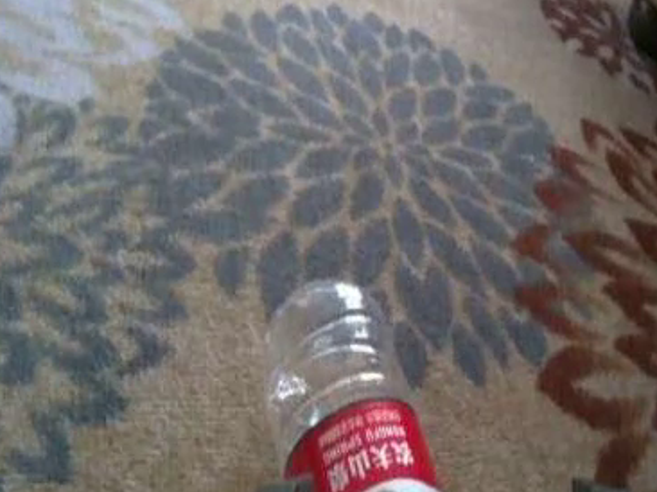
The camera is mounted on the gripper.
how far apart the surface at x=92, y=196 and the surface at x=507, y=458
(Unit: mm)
Roughly 261 millimetres.
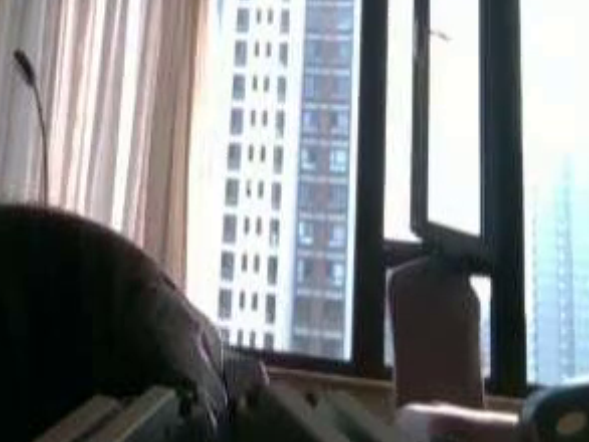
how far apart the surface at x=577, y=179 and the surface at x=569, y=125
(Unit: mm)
Roughly 189 millimetres.
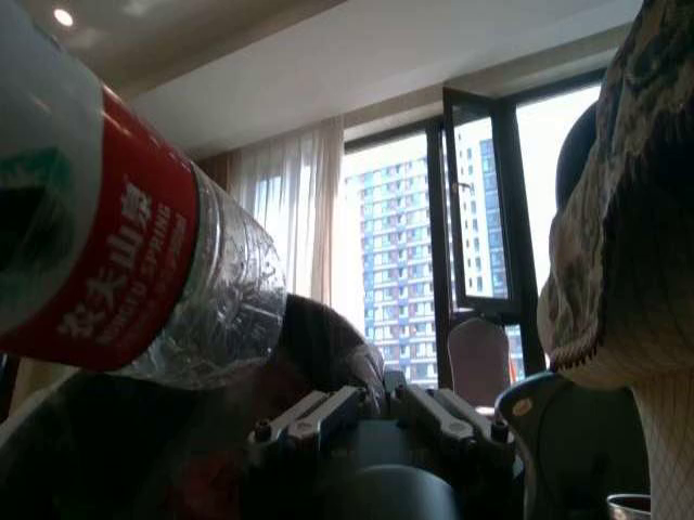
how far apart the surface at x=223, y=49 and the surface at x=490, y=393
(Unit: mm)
Roughly 2496 millimetres.
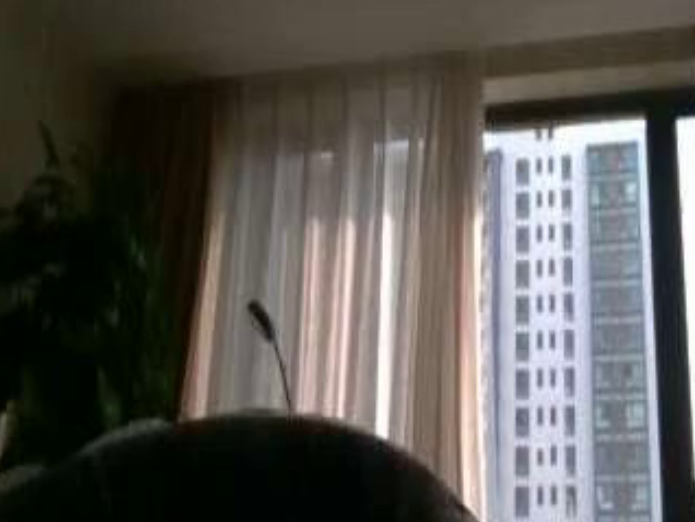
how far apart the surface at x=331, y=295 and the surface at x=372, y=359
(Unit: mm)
Roughly 289 millimetres.
